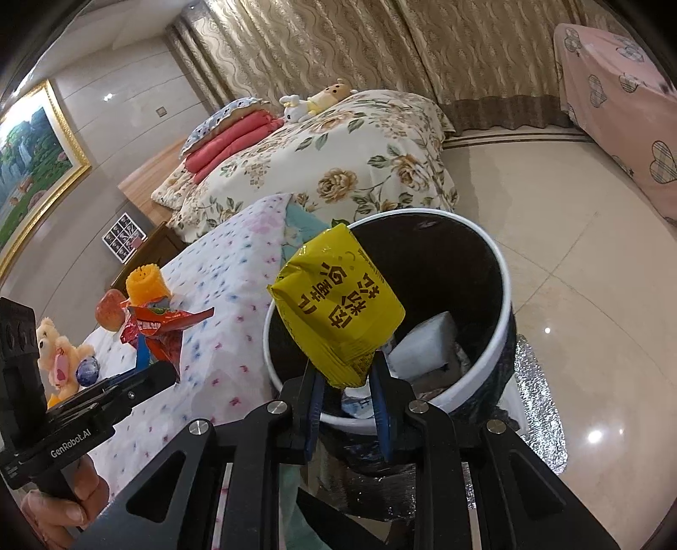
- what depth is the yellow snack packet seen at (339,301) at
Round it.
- It's roughly 9 cm from the lens.
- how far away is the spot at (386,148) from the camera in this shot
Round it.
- Depth: 70 cm.
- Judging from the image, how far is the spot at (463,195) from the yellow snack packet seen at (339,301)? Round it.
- Roughly 110 cm.
